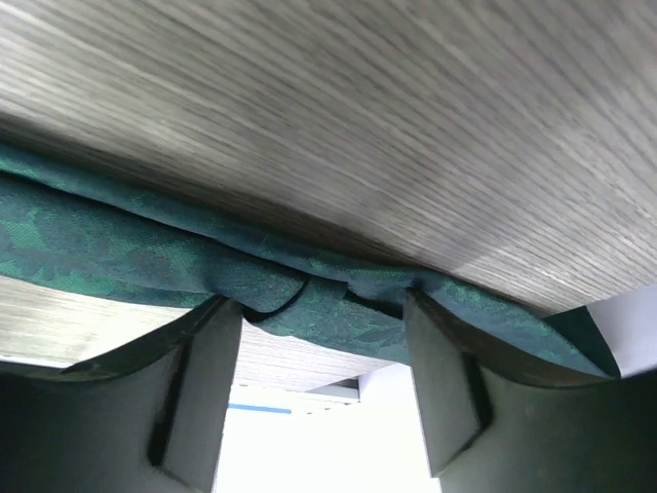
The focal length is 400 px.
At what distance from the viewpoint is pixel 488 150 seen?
9.0 cm

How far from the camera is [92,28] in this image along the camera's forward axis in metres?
0.064

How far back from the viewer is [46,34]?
0.064 meters

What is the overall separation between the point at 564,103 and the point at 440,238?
0.052m

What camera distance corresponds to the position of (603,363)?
0.616 feet

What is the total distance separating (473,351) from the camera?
0.083 meters

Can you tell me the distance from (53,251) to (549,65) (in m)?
0.124

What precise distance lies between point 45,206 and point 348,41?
0.081m

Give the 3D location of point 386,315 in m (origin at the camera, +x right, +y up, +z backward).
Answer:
(0.021, -0.025, -0.146)

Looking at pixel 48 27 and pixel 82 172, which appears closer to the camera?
pixel 48 27

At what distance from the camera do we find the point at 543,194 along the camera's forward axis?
10.4 centimetres

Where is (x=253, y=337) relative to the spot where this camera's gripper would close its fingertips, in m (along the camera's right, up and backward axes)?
(-0.035, -0.027, -0.048)

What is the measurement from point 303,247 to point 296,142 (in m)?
0.041

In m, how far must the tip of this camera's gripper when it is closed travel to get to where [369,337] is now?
0.028

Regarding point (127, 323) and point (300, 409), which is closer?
point (127, 323)

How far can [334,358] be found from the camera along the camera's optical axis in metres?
0.235

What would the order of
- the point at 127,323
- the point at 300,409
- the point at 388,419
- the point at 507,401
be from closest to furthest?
the point at 507,401
the point at 127,323
the point at 388,419
the point at 300,409

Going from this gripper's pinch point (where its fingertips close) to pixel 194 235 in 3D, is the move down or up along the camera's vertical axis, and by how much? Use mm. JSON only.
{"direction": "up", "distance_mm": 21}

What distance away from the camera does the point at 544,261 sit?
0.447 feet

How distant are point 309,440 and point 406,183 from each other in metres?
0.363

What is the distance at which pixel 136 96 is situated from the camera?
0.245 ft

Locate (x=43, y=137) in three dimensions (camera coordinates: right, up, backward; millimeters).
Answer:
(-60, 23, -83)

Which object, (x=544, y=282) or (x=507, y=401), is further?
(x=544, y=282)

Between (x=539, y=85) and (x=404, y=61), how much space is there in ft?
0.089

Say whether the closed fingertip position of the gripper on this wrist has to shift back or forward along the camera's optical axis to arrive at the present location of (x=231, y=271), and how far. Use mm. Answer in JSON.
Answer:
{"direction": "back", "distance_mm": 30}

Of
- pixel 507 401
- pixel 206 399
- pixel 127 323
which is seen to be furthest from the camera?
pixel 127 323

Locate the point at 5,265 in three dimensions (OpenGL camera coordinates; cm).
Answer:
(-9.7, -0.6, -11.9)
